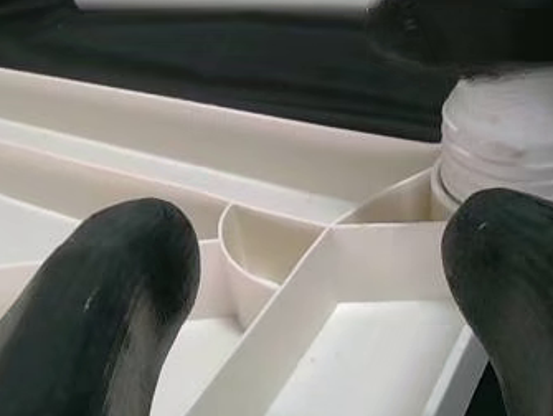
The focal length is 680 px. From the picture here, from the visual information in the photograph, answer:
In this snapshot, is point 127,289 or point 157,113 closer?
point 127,289

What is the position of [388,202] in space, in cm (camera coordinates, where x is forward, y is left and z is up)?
(22.5, -3.8, 0.2)

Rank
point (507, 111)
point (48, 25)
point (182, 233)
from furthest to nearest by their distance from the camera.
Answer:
point (48, 25)
point (507, 111)
point (182, 233)

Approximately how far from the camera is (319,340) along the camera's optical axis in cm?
19.3

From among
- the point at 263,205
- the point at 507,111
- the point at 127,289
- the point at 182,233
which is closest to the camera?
the point at 127,289

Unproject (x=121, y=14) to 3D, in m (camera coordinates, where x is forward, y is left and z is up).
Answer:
(0.470, 0.110, 0.138)

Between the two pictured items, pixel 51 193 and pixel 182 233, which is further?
pixel 51 193

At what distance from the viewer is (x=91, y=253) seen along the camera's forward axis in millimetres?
77

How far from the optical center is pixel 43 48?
0.443m

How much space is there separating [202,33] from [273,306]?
28.0 cm

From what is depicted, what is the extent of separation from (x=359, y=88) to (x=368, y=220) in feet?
0.439

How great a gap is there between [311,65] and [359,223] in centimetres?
17.0

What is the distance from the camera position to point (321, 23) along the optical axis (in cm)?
40.9

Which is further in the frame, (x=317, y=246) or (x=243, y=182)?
(x=243, y=182)

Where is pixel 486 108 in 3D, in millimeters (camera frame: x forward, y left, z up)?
(200, -63, 30)

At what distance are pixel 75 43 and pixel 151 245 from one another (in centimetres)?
39.5

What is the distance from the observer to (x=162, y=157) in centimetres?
29.2

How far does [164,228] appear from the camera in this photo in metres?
0.091

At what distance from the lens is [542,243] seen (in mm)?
76

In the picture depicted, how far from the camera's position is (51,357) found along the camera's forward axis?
6.1 centimetres

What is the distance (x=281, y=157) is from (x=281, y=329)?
93 mm

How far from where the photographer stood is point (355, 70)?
0.355 metres
